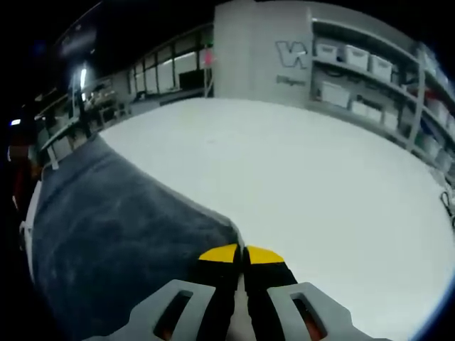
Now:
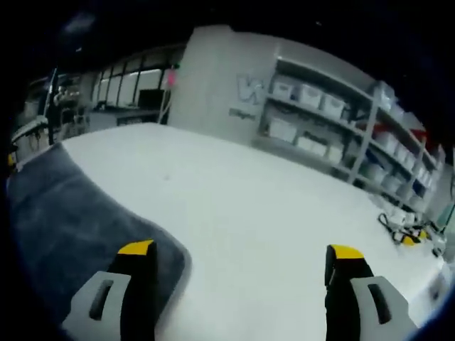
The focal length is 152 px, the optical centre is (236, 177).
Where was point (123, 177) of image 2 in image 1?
[155, 150]
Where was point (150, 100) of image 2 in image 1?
[192, 81]
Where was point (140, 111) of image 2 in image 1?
[183, 93]
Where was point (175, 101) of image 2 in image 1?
[217, 76]
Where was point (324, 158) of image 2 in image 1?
[380, 124]
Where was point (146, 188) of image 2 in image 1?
[179, 157]
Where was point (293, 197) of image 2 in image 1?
[360, 161]
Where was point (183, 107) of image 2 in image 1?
[227, 81]
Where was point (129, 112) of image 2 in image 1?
[172, 95]
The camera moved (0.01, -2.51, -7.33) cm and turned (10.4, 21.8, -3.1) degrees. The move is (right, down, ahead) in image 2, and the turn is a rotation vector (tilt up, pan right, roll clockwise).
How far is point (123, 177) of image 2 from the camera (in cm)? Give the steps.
Match in image 1: (155, 150)
Lens distortion: too large to triangulate
Depth ≈ 28.4 cm
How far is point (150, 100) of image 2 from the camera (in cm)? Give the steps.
Match in image 1: (192, 81)
Lens distortion: too large to triangulate
Depth ≈ 284.7 cm
